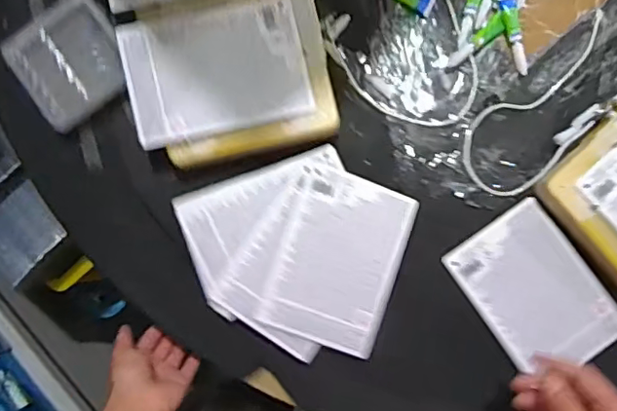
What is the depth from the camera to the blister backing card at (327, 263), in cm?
56.4
